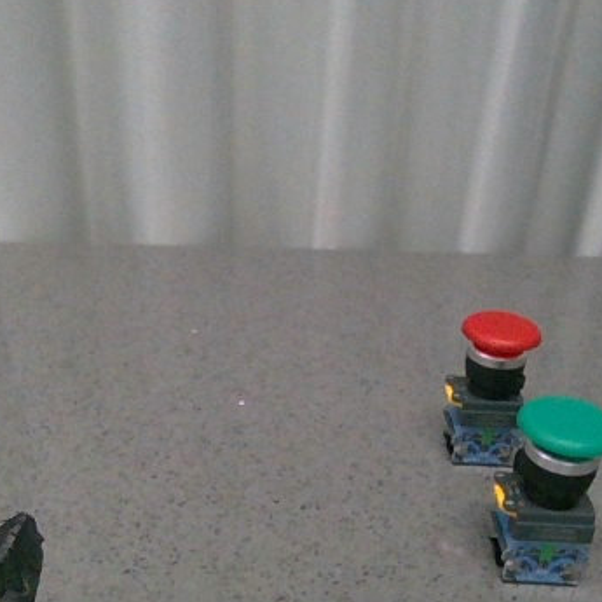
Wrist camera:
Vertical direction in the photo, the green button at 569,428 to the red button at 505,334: up.
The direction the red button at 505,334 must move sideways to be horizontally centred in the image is left.
